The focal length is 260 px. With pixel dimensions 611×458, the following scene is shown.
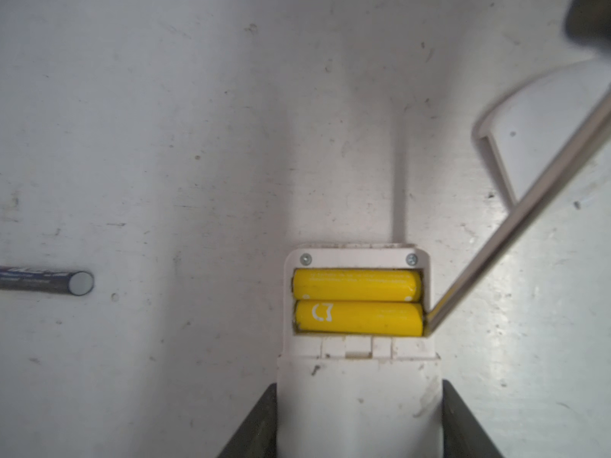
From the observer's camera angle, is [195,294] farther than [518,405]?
Yes

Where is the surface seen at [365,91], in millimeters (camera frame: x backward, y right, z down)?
(-106, 26, -52)

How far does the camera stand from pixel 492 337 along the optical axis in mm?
83

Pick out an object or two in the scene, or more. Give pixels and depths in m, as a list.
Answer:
- table [155, 119]: 0.132 m
- yellow battery [357, 317]: 0.081 m

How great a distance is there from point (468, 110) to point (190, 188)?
4.67 inches

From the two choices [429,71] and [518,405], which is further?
[429,71]

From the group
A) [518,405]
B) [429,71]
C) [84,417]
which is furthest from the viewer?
[84,417]

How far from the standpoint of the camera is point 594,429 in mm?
70

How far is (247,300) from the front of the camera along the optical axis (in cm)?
11.1

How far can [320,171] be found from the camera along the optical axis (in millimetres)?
108

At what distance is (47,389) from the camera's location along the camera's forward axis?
13.2cm

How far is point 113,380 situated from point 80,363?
17 mm

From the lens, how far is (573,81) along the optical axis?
82 mm

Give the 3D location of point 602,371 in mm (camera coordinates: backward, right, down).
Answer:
(-71, 106, 47)

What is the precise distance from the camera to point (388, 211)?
0.098 metres

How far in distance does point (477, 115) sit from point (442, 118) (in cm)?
1.3

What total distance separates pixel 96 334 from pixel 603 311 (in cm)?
20.6

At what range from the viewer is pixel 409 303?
0.265 ft
